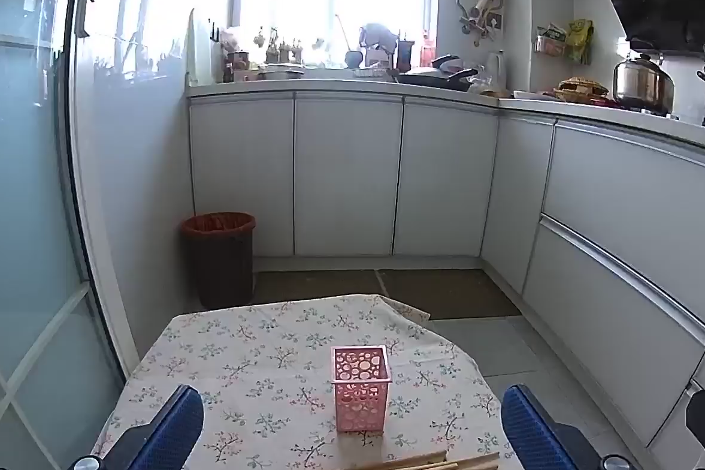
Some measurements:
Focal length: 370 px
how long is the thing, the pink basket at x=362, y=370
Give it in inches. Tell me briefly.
The longest measurement of the pink basket at x=362, y=370 is around 4.7in.
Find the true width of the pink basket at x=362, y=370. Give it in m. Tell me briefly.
Side to side, the width of the pink basket at x=362, y=370 is about 0.066m.
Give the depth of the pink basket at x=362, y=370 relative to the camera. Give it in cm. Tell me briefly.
The distance between the lens and the pink basket at x=362, y=370 is 51.4cm.
